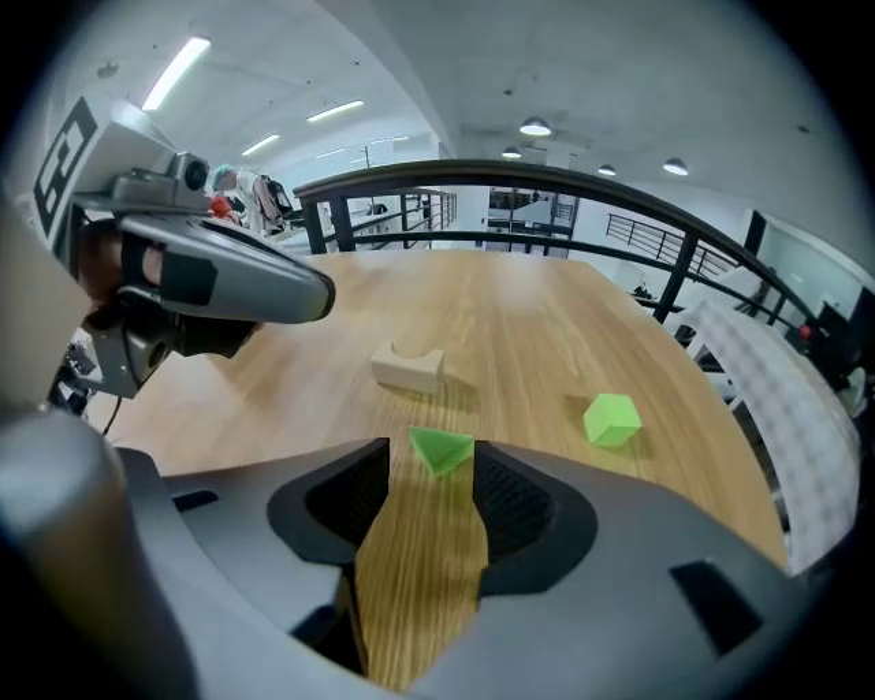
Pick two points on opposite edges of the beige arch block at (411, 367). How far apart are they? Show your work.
Real size: about 6.2 cm
Endpoints: (370, 361), (442, 373)
Apparent size = sqrt((442 - 370)^2 + (373 - 361)^2) = 73 px
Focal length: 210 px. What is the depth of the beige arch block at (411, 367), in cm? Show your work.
Depth = focal length * real size / apparent size = 210 * 6.2 / 73 = 17.8 cm
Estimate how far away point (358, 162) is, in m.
3.647
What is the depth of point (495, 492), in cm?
7.4
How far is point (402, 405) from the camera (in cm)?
17.1
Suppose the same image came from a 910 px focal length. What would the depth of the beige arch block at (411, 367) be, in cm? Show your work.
Depth = focal length * real size / apparent size = 910 * 6.2 / 73 = 77.3 cm
